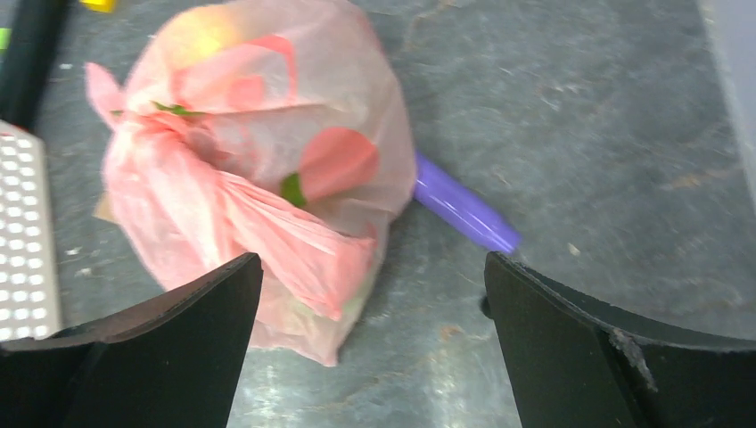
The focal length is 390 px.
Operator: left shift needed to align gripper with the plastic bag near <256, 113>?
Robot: yes
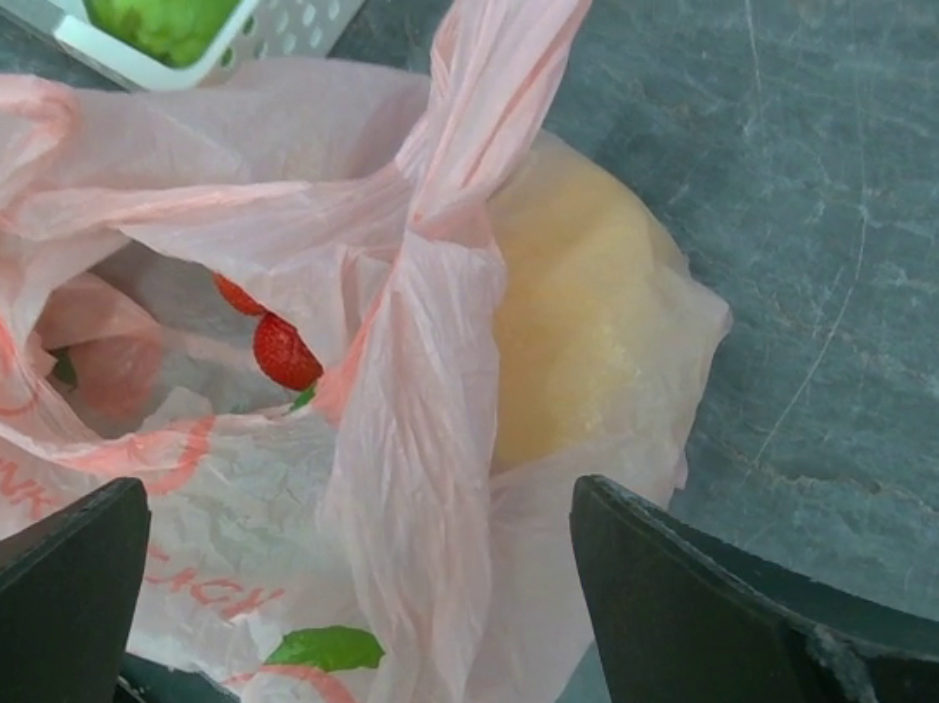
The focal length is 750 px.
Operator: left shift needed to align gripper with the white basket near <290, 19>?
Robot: yes
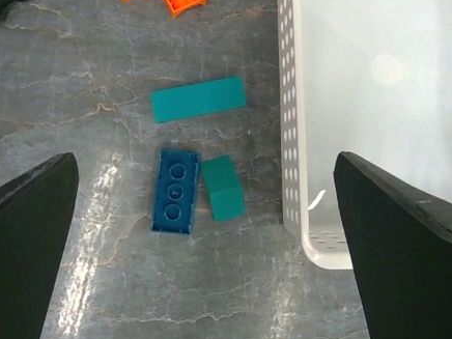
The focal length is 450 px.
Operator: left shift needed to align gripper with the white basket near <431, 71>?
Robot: no
